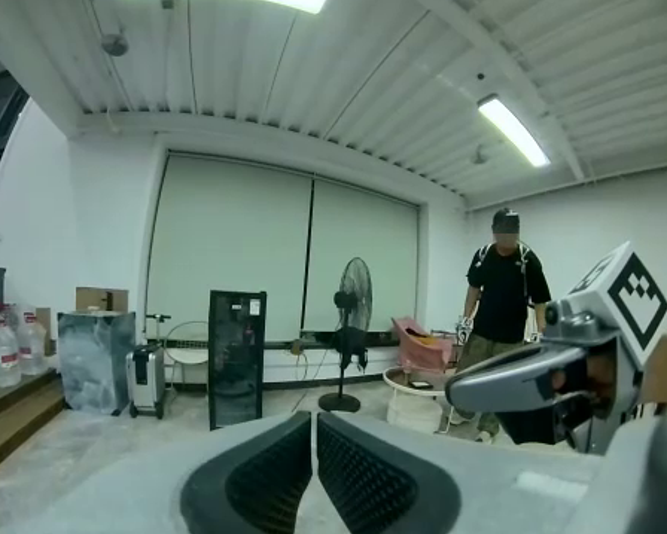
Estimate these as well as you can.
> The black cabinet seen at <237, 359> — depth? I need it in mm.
1369 mm.
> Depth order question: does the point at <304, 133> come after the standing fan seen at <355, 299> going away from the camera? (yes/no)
Yes.
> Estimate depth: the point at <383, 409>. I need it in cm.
189.9 cm.
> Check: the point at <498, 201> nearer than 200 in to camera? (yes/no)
Yes.
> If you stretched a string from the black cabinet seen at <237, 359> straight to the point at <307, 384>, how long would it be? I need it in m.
1.249 m.
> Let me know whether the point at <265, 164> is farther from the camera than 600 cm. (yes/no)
No.
